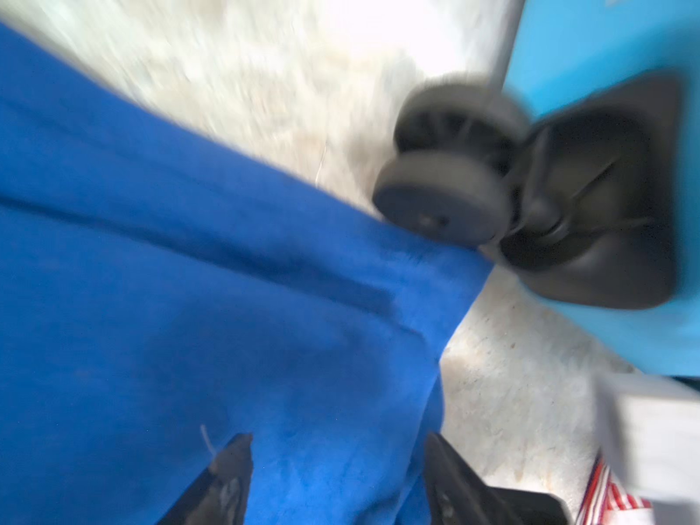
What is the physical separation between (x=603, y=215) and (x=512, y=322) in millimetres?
97

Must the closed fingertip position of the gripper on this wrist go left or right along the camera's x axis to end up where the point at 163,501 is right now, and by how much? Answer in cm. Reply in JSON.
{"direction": "left", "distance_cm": 6.3}

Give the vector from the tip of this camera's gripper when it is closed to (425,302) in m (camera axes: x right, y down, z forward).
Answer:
(0.044, -0.035, 0.066)

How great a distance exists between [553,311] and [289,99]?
0.223 meters

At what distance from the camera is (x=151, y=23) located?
0.105 m

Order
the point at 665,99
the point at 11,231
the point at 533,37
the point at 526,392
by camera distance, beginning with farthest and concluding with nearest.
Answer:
the point at 526,392, the point at 533,37, the point at 665,99, the point at 11,231

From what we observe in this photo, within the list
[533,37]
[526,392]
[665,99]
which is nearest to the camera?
[665,99]

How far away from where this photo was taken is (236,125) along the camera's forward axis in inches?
4.66

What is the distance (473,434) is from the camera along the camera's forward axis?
0.616 ft

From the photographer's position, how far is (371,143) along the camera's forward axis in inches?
5.78

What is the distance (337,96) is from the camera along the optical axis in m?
0.138

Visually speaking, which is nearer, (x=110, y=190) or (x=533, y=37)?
(x=110, y=190)

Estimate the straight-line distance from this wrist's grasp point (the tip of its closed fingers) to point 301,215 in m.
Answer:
0.084

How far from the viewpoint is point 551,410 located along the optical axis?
0.740 feet

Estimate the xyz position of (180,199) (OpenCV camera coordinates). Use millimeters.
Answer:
(-61, -21, 105)

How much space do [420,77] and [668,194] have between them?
0.369 feet

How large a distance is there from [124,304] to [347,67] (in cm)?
13.0

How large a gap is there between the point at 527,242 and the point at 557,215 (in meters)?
0.016

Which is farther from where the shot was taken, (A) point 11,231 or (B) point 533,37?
(B) point 533,37

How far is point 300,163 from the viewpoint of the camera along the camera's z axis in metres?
0.131

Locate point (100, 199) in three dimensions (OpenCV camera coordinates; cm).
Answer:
(-8.2, -1.9, 9.5)

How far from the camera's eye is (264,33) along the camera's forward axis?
123 mm

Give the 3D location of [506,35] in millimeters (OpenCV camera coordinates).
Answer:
(94, -128, 188)

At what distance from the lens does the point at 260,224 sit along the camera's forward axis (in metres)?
0.118

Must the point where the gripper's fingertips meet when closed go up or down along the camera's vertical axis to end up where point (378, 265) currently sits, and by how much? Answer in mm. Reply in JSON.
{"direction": "up", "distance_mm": 54}

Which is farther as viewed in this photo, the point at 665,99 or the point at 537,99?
the point at 537,99

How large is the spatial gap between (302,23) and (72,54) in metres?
0.083
